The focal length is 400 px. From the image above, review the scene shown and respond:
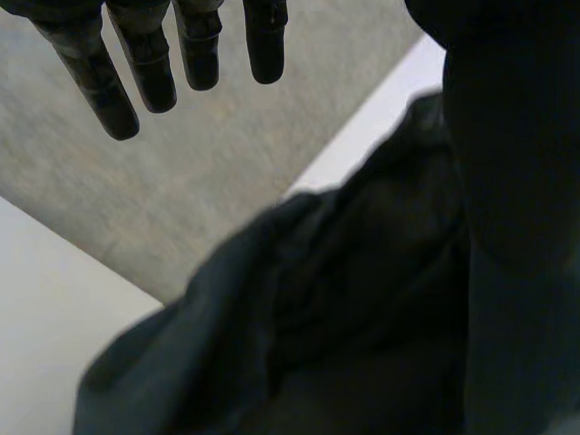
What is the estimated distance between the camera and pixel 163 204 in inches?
20.94

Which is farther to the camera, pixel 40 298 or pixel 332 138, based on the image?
pixel 332 138

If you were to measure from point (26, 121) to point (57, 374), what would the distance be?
0.295 m

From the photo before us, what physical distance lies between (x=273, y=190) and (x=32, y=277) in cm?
31.5

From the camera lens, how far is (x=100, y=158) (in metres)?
0.496

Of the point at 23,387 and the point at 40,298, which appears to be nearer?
the point at 23,387

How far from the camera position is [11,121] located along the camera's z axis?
1.508ft

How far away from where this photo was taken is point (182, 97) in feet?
1.651

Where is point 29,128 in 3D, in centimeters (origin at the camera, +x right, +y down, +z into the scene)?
(-31.2, -10.7, 46.7)

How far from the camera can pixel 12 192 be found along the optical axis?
478mm

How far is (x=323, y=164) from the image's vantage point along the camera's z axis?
0.531 m

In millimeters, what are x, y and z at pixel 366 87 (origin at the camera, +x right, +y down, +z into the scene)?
(107, -182, 566)

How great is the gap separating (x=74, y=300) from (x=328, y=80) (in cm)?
42.6

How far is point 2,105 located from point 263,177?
0.324 meters

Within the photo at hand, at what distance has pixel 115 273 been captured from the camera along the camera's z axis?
533mm

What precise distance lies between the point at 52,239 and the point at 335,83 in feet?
1.385

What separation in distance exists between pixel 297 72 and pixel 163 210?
0.258 metres

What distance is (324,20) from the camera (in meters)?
0.529

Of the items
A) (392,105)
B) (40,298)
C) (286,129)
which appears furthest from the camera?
(286,129)

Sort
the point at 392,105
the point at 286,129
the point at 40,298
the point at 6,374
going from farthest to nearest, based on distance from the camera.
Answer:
the point at 286,129 > the point at 392,105 > the point at 40,298 > the point at 6,374

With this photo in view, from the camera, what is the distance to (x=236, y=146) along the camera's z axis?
538 millimetres

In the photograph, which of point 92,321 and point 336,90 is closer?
point 92,321

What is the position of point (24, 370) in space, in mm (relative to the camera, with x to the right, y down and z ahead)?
(-251, 145, 363)
